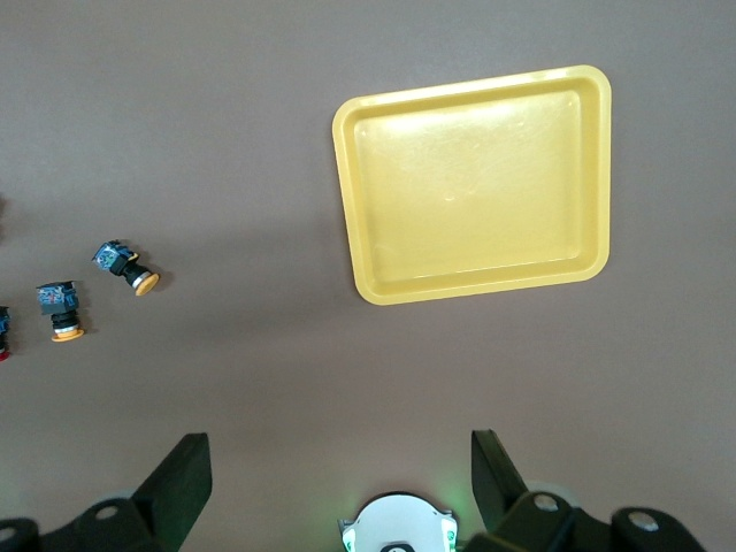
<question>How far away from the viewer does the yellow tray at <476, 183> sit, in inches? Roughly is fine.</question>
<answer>The yellow tray at <476, 183> sits about 23 in away.</answer>
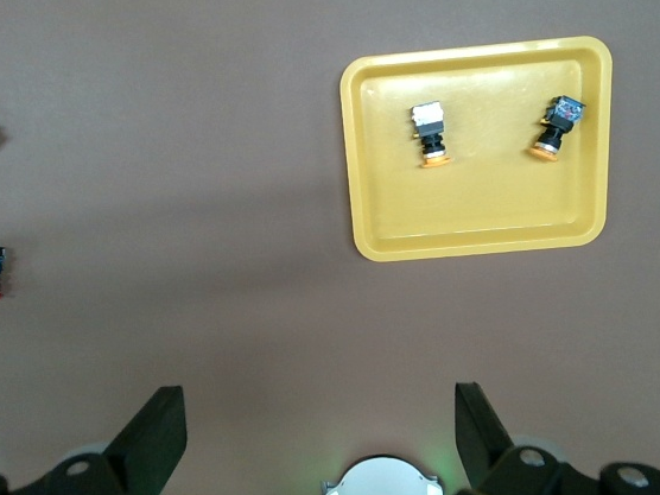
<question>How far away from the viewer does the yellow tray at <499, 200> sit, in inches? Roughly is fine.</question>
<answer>The yellow tray at <499, 200> sits about 25 in away.</answer>
